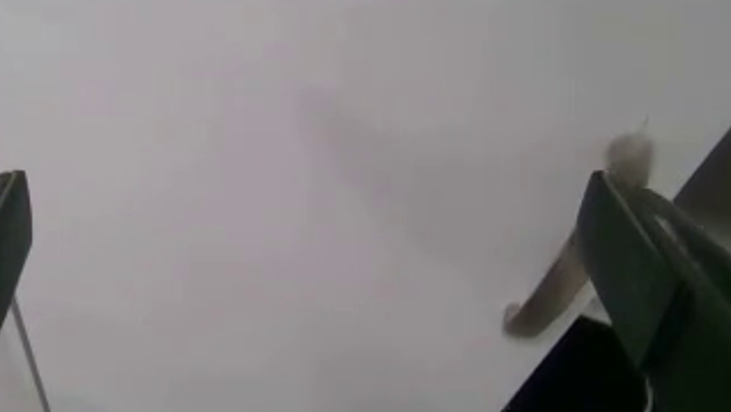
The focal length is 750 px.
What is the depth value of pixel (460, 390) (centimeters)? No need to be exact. It's 37 cm away.
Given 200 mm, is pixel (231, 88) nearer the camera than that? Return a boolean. False
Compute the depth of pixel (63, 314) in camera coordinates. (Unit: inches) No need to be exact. That's 17 in.
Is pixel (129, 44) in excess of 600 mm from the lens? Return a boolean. False
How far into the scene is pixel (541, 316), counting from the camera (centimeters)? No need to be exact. Pixel (541, 316) sits about 31 cm away.
